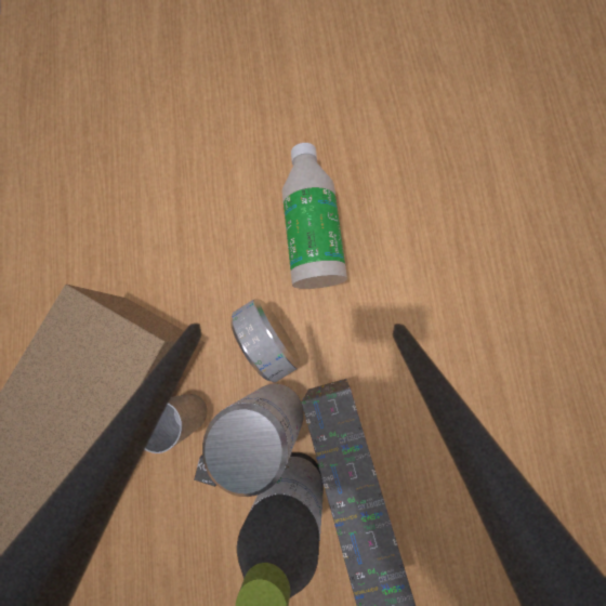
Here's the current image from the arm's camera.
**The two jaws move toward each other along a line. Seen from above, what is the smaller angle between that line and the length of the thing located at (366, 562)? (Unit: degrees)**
74 deg

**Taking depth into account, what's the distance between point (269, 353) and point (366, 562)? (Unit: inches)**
7.2 inches

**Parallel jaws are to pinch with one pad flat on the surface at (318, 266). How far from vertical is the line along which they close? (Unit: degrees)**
3 deg

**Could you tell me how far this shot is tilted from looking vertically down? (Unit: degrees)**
10 deg

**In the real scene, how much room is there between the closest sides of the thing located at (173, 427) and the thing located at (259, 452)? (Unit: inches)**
1.8 inches

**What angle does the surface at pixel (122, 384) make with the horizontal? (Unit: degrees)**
0 deg

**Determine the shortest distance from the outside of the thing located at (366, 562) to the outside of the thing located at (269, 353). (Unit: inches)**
1.0 inches

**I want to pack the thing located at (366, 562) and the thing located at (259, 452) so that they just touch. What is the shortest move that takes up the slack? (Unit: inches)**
0.4 inches

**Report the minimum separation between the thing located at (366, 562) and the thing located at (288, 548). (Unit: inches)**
0.4 inches

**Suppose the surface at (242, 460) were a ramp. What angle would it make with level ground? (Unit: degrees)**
0 deg

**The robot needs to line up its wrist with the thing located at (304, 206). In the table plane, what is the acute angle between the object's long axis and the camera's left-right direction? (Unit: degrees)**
84 deg

